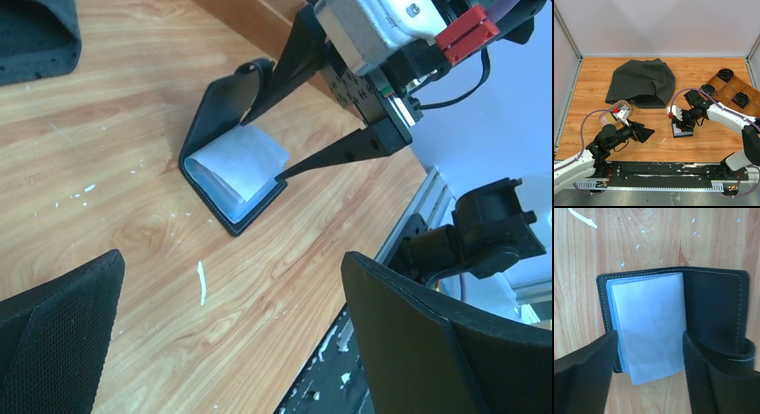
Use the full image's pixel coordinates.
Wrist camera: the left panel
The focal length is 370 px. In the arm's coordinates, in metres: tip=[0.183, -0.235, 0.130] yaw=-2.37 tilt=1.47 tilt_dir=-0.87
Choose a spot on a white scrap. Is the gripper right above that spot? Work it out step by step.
White scrap: at (202, 283)
Spot straight below the gripper: (118, 325)
Error right in the image ≈ 0.059 m
Error up in the image ≈ 0.043 m
Image right, in the arm's axes = (cos(yaw), sin(yaw)) = (cos(-2.37), sin(-2.37)) = (-0.717, -0.697)
Image up, in the arm's axes = (-sin(yaw), cos(yaw)) = (0.697, -0.717)
Move = error right × image right + error up × image up = 0.059 × (-0.717, -0.697) + 0.043 × (0.697, -0.717) = (-0.012, -0.072) m
New position = tip + move = (0.183, -0.235) + (-0.012, -0.072) = (0.171, -0.307) m
Length of the move = √((-0.012)² + (-0.072)²) = 0.073 m
Lined up (within 0.02 m)? 0.073 ≥ 0.02, so no
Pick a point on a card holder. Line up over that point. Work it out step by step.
Card holder: at (225, 104)
Spot straight below the gripper: (118, 325)
Error right in the image ≈ 0.030 m
Error up in the image ≈ 0.165 m
Image right, in the arm's axes = (cos(yaw), sin(yaw)) = (cos(-2.37), sin(-2.37)) = (-0.717, -0.697)
Image up, in the arm's axes = (-sin(yaw), cos(yaw)) = (0.697, -0.717)
Move = error right × image right + error up × image up = 0.030 × (-0.717, -0.697) + 0.165 × (0.697, -0.717) = (0.093, -0.139) m
New position = tip + move = (0.183, -0.235) + (0.093, -0.139) = (0.276, -0.374) m
Length of the move = √(0.093² + (-0.139)²) = 0.167 m
Lined up before moving (within 0.02 m)? 0.167 ≥ 0.02, so no
